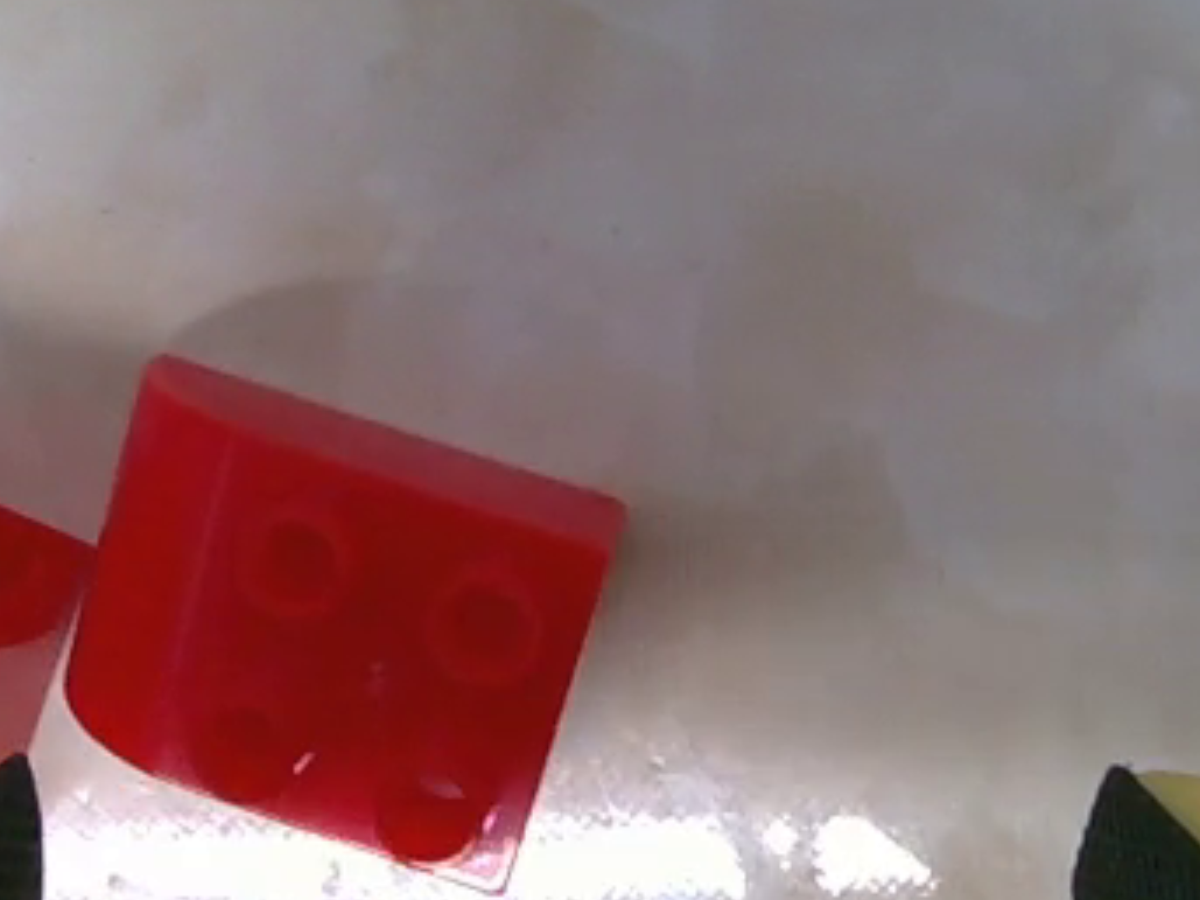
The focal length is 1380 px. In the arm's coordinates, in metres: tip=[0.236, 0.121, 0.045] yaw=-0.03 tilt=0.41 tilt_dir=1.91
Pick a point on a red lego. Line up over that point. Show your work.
Red lego: pixel (341, 607)
Going straight down, the gripper lands at: (614, 663)
Offset right in the image: about -0.021 m
Offset up in the image: about 0.010 m
Image right, in the arm's axes = (cos(yaw), sin(yaw)) = (cos(-0.03), sin(-0.03)) = (1.000, -0.030)
Image up, in the arm's axes = (-sin(yaw), cos(yaw)) = (0.030, 1.000)
Move = offset right * image right + offset up * image up = -0.021 * (1.000, -0.030) + 0.010 * (0.030, 1.000) = (-0.021, 0.011) m
Goal = tip + move = (0.236, 0.121) + (-0.021, 0.011) = (0.215, 0.132) m
Length of the move = sqrt((-0.021)^2 + 0.011^2) = 0.024 m
Lined up before moving (within 0.02 m)? 0.024 >= 0.02, so no
